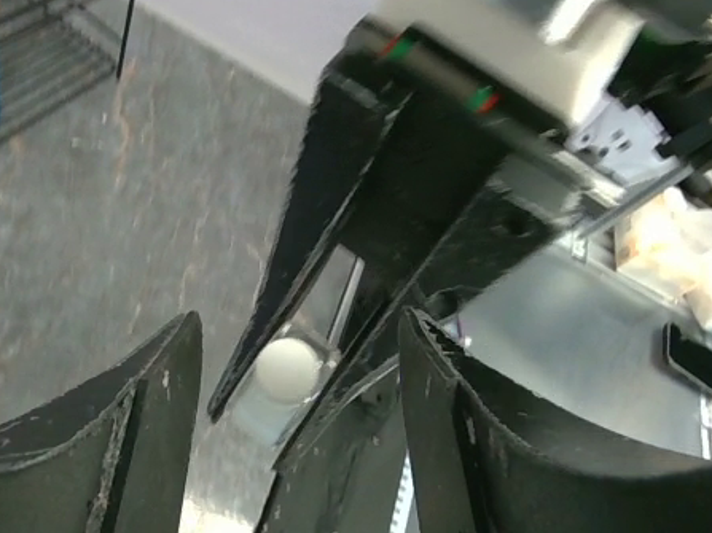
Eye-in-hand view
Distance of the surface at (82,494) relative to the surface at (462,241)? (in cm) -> 11.5 cm
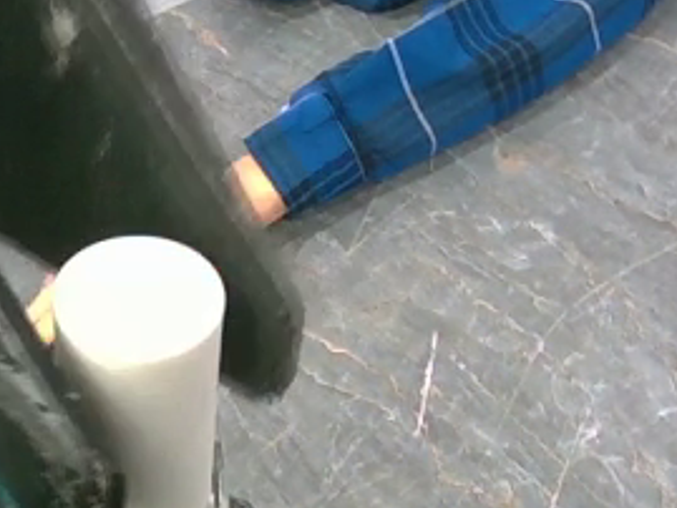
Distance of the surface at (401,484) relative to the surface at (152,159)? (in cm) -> 44.8 cm
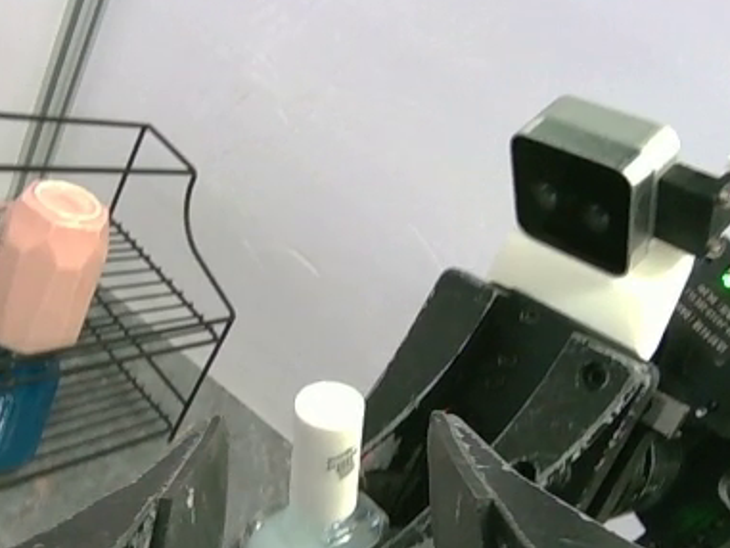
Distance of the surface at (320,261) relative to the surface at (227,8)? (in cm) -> 28.4 cm
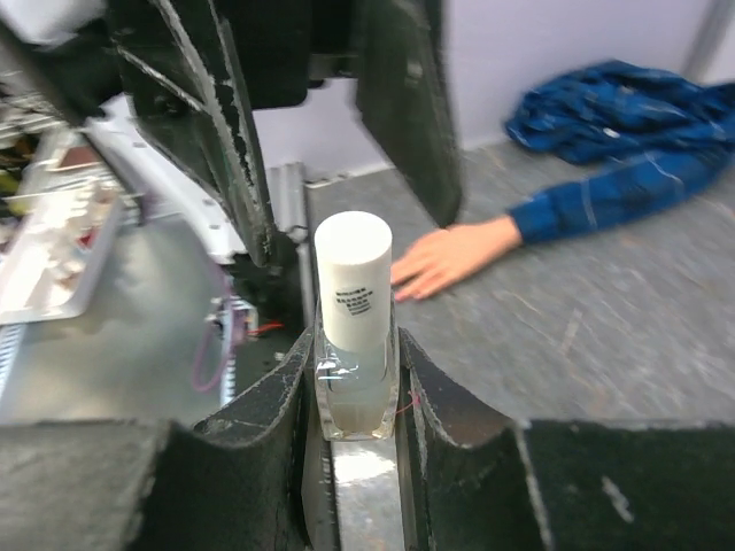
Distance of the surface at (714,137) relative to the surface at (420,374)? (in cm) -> 69.8 cm
